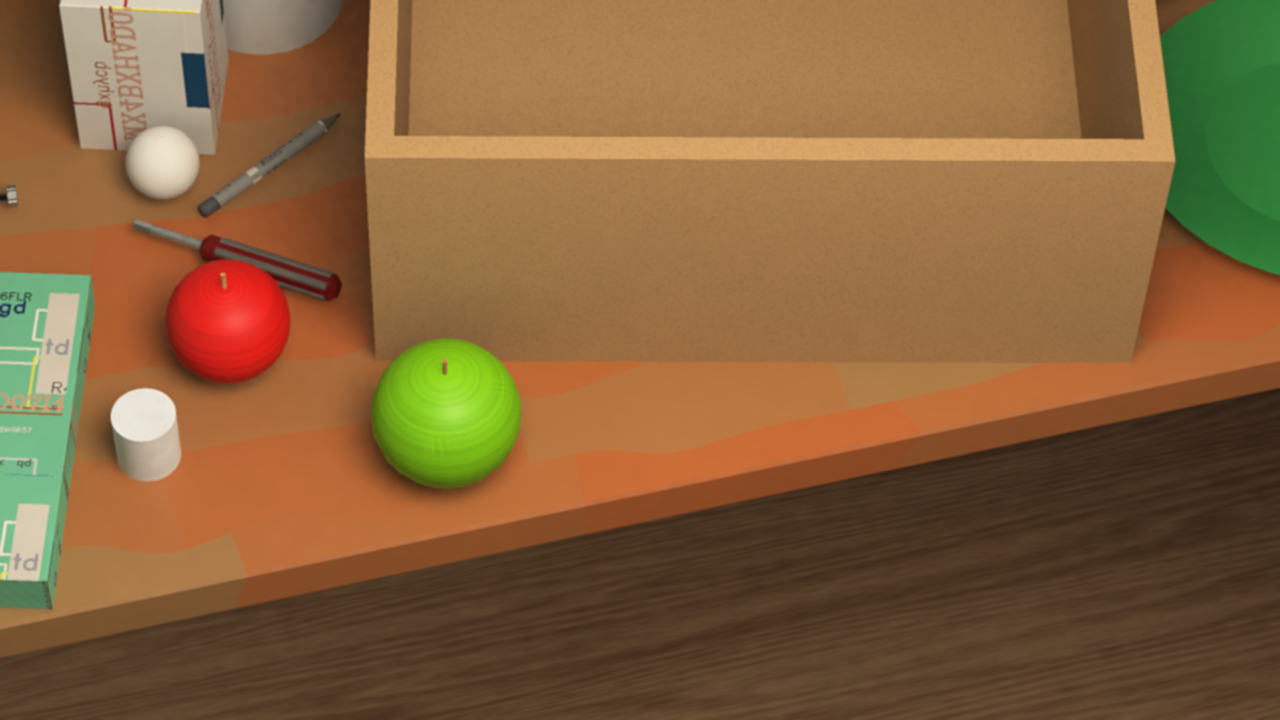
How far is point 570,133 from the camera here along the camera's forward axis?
2082 mm

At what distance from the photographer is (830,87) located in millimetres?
2106

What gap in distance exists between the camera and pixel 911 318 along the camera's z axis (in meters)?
1.968

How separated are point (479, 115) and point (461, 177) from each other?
22.5 centimetres

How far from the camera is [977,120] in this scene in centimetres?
209.5

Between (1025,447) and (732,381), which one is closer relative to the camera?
(732,381)

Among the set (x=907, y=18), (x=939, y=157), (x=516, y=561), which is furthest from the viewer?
(x=516, y=561)

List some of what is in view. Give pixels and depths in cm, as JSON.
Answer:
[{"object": "screwdriver", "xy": [259, 258], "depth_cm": 201.0}, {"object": "box", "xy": [146, 68], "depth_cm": 201.3}]

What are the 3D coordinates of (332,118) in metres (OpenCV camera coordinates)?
(-0.170, -0.133, 2.080)

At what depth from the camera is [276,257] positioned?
201.0 centimetres

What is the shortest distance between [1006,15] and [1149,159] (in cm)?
29.5

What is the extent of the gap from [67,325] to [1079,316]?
52.8cm

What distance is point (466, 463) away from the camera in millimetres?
1903

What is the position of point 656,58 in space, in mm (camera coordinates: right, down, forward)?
(9, -169, 2115)

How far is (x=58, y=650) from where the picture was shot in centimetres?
289.4

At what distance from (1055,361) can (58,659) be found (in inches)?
44.62

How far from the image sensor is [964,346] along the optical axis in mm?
1988

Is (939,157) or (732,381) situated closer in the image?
(939,157)
